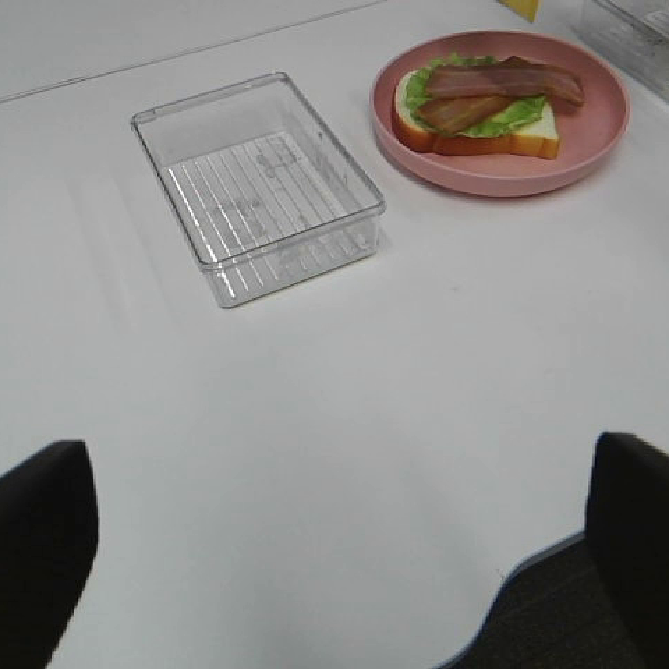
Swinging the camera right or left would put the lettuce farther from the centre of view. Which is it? left
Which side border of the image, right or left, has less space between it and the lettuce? right
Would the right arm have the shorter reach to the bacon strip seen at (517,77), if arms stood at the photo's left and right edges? yes
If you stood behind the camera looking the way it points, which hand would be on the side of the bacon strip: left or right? right
